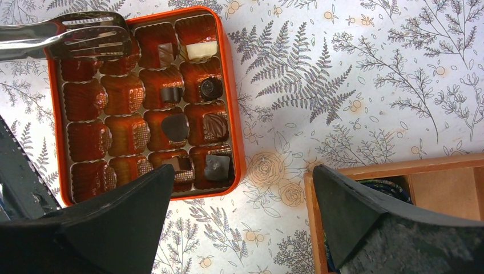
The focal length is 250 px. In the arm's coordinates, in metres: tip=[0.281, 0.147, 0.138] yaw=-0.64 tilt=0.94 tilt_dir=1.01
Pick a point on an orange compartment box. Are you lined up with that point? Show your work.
Orange compartment box: at (146, 107)
Spot straight below the gripper: (257, 162)
Error right in the image ≈ -0.115 m
Error up in the image ≈ 0.061 m
Image right, in the arm's axes = (cos(yaw), sin(yaw)) = (cos(-0.64), sin(-0.64)) = (0.802, -0.597)
Image up, in the arm's axes = (-sin(yaw), cos(yaw)) = (0.597, 0.802)
Move = error right × image right + error up × image up = -0.115 × (0.802, -0.597) + 0.061 × (0.597, 0.802) = (-0.056, 0.118) m
New position = tip + move = (0.281, 0.147) + (-0.056, 0.118) = (0.225, 0.265) m
Distance to move = √((-0.056)² + 0.118²) = 0.131 m
Lined up (within 0.02 m)? 0.131 ≥ 0.02, so no
